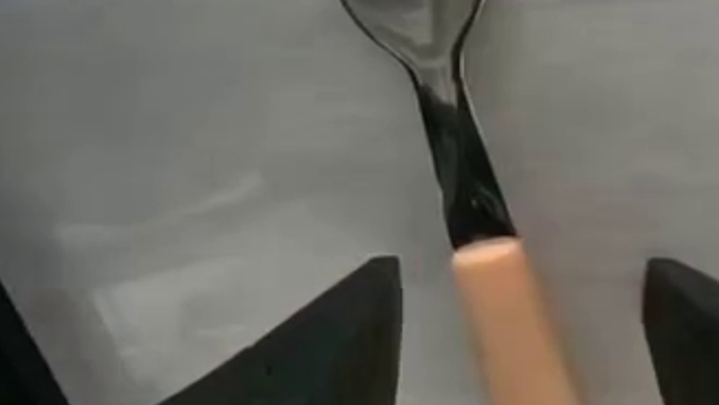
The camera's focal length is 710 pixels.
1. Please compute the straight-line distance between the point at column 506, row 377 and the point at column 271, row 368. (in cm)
3.8
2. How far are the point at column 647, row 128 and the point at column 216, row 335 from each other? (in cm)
8.1
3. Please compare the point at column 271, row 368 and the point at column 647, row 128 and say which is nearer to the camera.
point at column 271, row 368
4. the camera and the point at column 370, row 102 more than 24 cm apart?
No.
